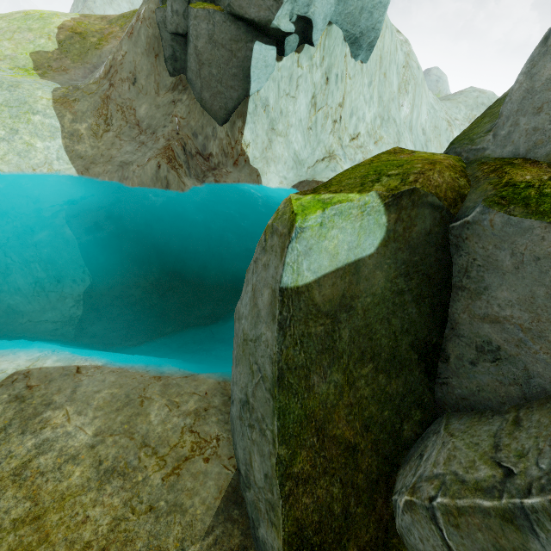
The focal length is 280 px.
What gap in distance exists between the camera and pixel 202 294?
54.5ft

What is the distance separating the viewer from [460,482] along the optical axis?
2625 mm

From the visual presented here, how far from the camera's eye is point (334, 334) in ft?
13.4

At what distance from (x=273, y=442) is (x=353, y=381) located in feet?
5.06

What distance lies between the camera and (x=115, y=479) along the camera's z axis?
509 cm

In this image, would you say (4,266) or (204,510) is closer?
(204,510)

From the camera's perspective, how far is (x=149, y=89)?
56.3ft

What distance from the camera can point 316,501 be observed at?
3.97m

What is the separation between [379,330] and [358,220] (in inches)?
63.1

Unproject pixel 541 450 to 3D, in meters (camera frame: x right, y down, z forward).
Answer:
(2.28, 1.50, 2.35)

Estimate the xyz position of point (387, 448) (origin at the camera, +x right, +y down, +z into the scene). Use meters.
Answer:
(1.62, 2.49, 3.97)

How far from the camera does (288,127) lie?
18562mm

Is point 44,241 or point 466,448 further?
point 44,241

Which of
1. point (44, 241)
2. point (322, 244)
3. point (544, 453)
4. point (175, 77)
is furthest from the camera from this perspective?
point (175, 77)

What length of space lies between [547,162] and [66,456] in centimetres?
902

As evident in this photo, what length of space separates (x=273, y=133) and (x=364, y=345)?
17791mm

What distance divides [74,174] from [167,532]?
17473 mm

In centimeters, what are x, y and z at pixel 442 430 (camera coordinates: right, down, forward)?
(204, 190, 338)

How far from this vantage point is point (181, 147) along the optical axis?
52.7 ft

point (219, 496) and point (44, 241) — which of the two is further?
point (44, 241)

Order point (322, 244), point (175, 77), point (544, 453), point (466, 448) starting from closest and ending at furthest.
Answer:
point (544, 453) < point (466, 448) < point (322, 244) < point (175, 77)

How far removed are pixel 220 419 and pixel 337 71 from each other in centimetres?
2088

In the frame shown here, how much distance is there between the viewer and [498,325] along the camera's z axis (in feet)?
10.5
